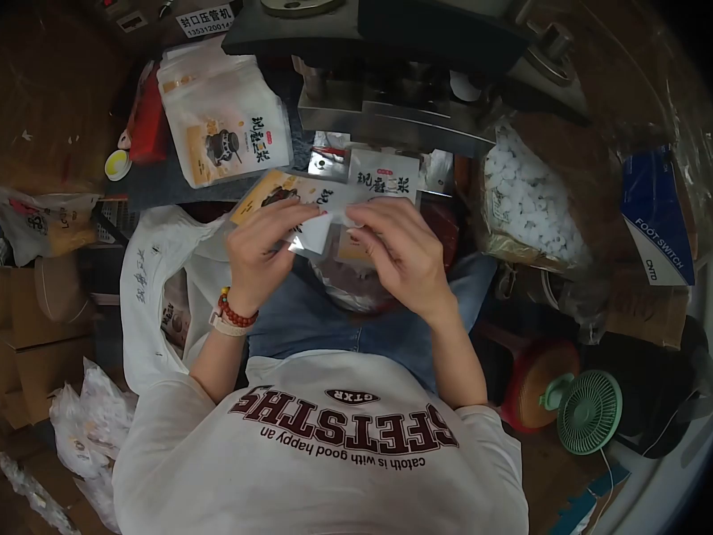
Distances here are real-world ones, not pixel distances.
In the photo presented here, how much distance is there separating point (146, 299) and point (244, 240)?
0.357 meters

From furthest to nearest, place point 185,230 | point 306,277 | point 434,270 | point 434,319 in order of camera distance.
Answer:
point 306,277 > point 185,230 > point 434,319 > point 434,270

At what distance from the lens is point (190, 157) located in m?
0.338

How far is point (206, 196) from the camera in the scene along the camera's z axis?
365 mm

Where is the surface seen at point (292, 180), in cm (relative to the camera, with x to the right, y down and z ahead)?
(-7.9, -11.2, 33.1)

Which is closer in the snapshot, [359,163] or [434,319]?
[434,319]

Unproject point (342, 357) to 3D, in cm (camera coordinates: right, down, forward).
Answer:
(-1.9, 12.9, 37.8)

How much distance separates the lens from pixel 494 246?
337mm

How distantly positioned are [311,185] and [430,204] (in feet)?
1.147

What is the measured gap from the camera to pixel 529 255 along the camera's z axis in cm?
33.6

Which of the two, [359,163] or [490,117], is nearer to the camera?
[490,117]

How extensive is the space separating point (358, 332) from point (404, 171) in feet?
1.015

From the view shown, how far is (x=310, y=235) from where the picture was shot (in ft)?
0.886

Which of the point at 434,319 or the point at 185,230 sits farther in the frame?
the point at 185,230

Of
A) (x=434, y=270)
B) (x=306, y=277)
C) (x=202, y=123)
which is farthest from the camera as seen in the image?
(x=306, y=277)

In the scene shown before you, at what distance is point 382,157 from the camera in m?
0.337

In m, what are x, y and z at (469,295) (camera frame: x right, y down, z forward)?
(0.237, 0.057, 0.539)

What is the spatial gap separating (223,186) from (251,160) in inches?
2.28

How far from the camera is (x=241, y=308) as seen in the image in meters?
0.281

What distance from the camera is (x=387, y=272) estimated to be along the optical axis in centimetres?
24.7

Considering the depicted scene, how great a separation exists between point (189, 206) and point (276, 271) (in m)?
1.099

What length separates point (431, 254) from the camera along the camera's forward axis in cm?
22.0

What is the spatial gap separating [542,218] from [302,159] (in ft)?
1.217
